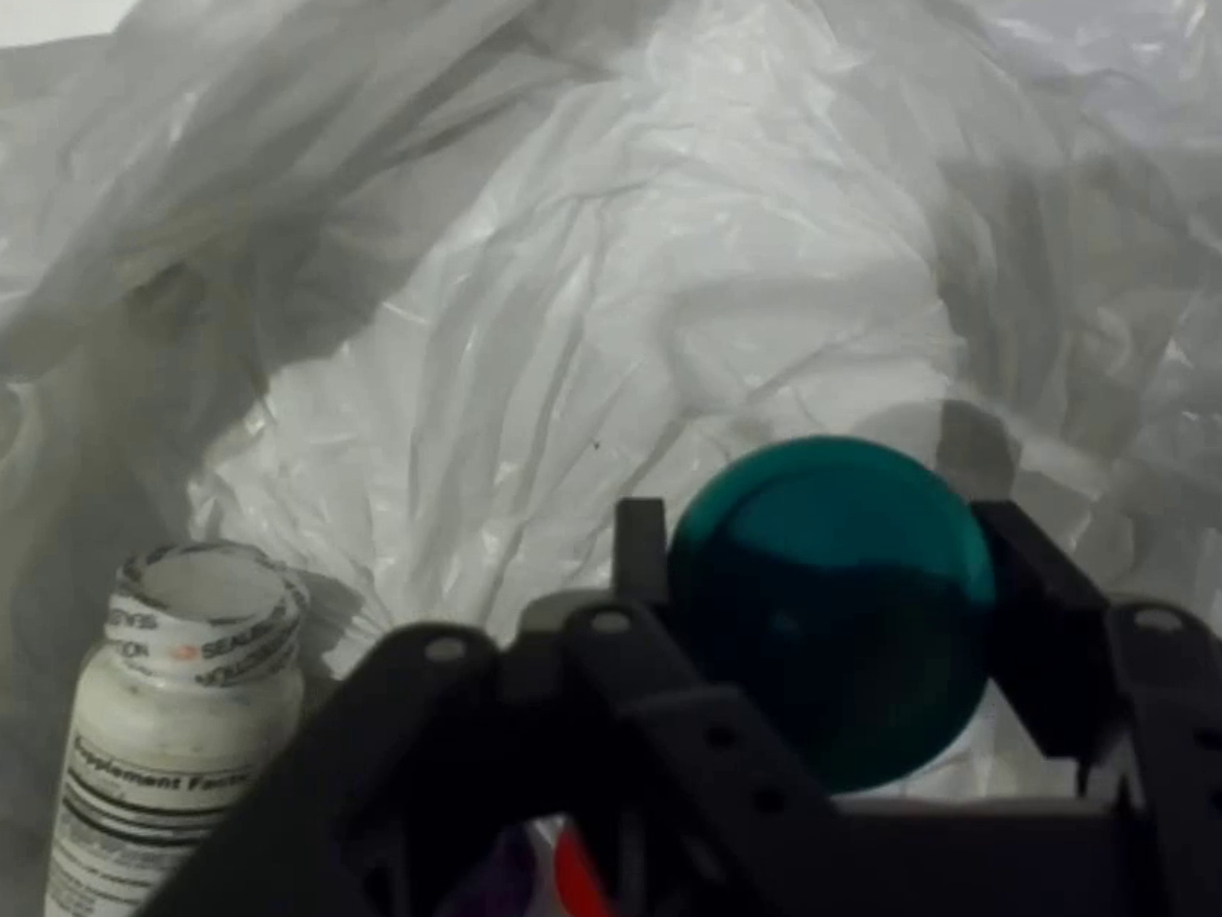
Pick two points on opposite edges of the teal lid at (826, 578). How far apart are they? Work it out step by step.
Physical size ~ 5.1 cm
Edge pixels: (716, 476), (972, 714)
Size in pixels = sqrt((972 - 716)**2 + (714 - 476)**2) = 350 px
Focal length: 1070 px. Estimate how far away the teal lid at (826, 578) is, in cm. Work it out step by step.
Depth = focal length * physical size / size in pixels = 1070 * 5.1 / 350 = 15.6 cm
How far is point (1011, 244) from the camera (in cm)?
20.1
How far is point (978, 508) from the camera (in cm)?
16.0
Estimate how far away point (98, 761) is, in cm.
21.5
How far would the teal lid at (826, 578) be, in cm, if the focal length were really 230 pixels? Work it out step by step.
Depth = focal length * physical size / size in pixels = 230 * 5.1 / 350 = 3.4 cm
